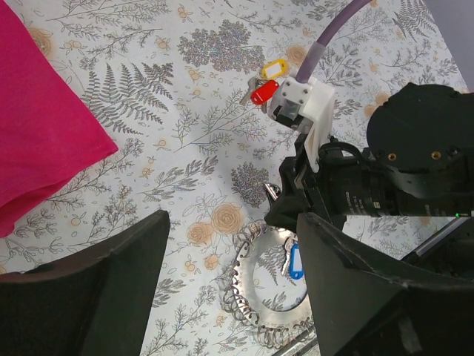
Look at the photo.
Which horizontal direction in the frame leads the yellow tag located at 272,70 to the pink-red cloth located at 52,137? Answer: Left
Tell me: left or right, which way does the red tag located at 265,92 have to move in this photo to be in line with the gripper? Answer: Left
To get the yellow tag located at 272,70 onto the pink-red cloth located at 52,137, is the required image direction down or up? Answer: Down
